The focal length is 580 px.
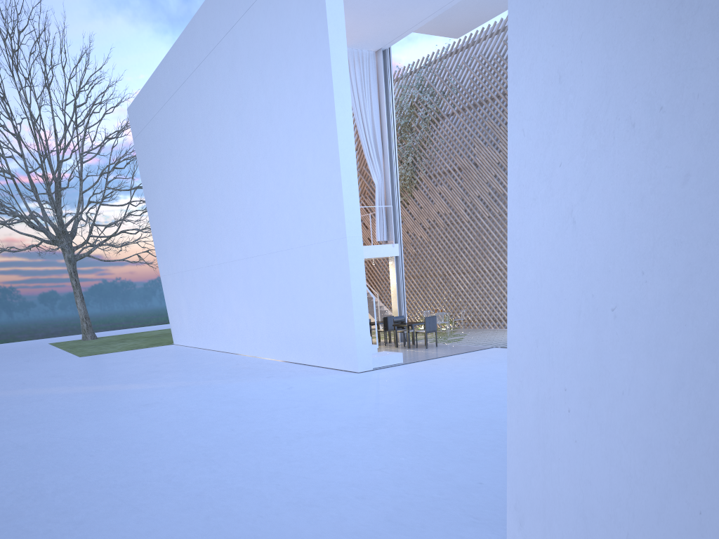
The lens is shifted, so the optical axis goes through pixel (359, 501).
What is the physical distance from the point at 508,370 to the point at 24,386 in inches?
321

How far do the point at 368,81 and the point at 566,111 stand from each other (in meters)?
7.72

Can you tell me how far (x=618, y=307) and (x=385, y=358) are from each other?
5292 mm

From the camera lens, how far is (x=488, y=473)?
2.96 meters

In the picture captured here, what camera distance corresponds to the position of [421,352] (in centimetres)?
753

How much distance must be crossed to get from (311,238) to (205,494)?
15.0ft

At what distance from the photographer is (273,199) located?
7.05m

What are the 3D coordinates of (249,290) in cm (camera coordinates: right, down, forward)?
(-159, -307, 838)

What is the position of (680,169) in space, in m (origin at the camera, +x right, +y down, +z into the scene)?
(0.71, -0.74, 1.28)

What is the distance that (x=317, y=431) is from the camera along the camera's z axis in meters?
4.12

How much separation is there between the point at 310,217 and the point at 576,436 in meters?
5.70

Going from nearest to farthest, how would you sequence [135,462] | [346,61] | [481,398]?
[135,462] < [481,398] < [346,61]

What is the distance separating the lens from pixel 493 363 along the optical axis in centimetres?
622

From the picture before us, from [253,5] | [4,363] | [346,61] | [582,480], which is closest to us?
[582,480]

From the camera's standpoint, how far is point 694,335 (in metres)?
1.35

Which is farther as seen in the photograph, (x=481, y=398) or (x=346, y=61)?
(x=346, y=61)

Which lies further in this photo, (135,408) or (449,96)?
(449,96)

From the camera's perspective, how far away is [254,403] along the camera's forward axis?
534 cm

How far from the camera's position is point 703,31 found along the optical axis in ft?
3.86

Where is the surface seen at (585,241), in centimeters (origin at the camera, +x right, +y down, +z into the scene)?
(60, -68, 152)

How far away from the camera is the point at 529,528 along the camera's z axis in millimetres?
1980

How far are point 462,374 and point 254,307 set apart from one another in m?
3.97
